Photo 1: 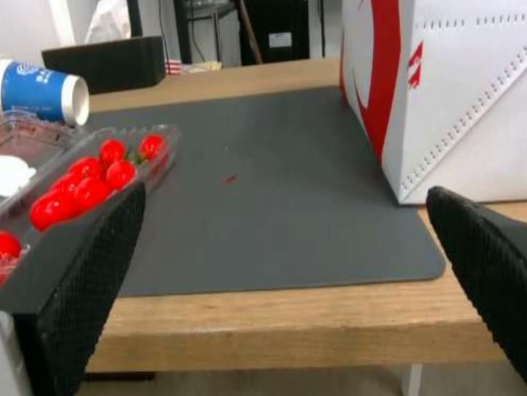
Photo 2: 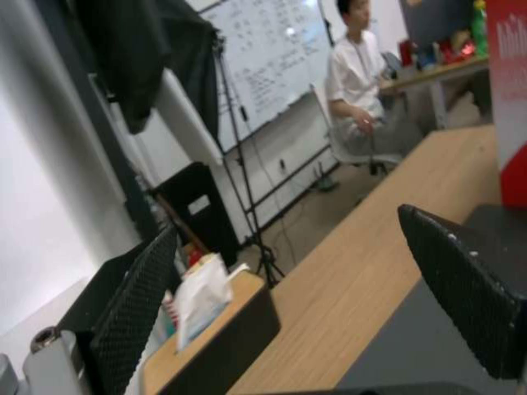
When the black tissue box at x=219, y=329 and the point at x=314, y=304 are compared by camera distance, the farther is the point at x=314, y=304.
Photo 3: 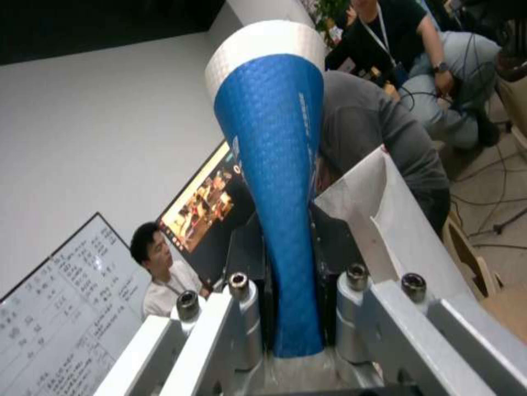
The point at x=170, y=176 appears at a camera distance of 131 inches.
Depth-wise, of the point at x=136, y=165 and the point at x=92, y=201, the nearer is the point at x=92, y=201.
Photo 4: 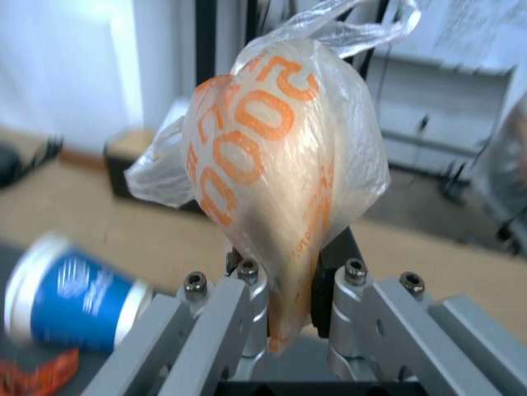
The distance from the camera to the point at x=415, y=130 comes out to 94 inches.
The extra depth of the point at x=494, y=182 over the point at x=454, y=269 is 36 inches.
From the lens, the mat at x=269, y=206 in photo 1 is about 11 inches away.
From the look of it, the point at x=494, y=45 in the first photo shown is 8 inches from the camera.
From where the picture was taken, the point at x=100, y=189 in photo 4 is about 21 inches away.
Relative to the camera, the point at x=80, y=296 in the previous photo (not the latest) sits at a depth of 84 inches.
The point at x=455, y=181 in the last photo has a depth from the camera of 97 inches.
